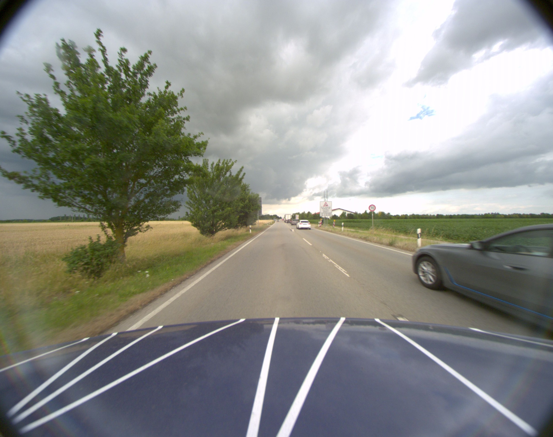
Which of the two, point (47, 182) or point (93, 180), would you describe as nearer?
point (93, 180)

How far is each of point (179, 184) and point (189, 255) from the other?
3.29 metres

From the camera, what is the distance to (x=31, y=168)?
553 centimetres

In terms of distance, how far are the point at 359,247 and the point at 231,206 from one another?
380 inches

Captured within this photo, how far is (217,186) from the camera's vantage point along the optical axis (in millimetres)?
14326

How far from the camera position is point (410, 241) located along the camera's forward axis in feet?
41.9

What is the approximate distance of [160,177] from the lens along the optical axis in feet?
22.0

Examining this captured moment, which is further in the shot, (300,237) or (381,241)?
(300,237)

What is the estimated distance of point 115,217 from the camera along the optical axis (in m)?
6.73

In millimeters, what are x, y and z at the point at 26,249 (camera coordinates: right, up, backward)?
(-14695, -1715, -11391)

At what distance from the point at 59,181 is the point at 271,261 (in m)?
7.38

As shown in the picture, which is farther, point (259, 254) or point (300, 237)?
point (300, 237)

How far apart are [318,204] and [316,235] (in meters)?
14.8

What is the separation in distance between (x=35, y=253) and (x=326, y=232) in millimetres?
22522

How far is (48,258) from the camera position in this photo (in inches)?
360

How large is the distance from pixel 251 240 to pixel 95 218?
995cm

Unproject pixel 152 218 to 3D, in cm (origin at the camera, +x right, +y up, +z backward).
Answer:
(-457, 9, -706)

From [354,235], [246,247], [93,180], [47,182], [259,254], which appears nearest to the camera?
[93,180]

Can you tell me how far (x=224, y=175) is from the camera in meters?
15.6

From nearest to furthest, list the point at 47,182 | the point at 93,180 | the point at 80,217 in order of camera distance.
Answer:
the point at 93,180 → the point at 47,182 → the point at 80,217

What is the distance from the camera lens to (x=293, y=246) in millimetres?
11769

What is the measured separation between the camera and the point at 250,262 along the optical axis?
7660 mm

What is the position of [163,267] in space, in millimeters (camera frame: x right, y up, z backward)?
(-4184, -1700, -7115)
